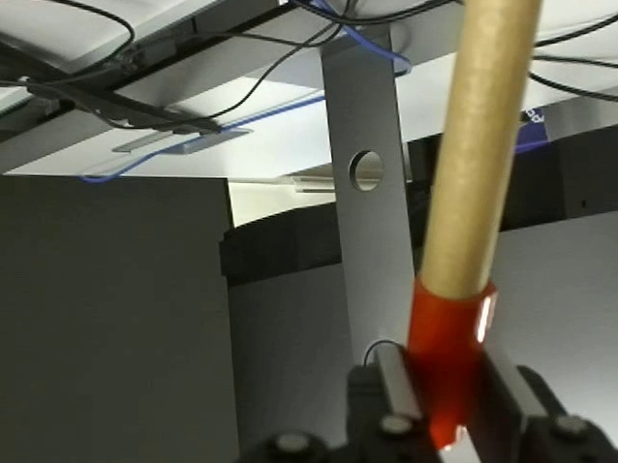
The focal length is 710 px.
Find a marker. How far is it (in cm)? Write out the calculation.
Location: (454, 323)
Edges: (434, 193), (503, 206)
Size in pixels = √((503 - 434)² + (206 - 193)²) = 70 px
Physical size ≈ 1.4 cm
Depth = focal length · physical size / size in pixels = 710 · 1.4 / 70 = 14.2 cm
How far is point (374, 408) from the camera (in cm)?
14.2
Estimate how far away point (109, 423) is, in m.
1.313
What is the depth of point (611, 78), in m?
1.060
